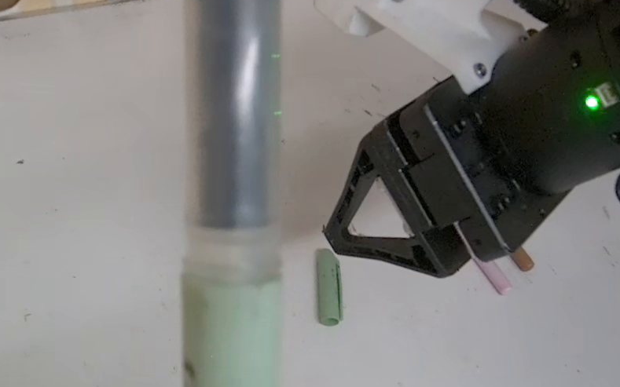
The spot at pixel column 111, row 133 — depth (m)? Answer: About 0.446 m from the camera.
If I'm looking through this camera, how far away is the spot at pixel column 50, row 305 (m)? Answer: Looks like 0.335 m.
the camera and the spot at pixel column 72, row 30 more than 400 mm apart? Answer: yes
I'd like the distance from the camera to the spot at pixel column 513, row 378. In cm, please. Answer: 38.8 cm from the camera.
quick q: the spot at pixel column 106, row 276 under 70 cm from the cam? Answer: yes
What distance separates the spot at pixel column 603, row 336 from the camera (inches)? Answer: I'd say 17.0 in.
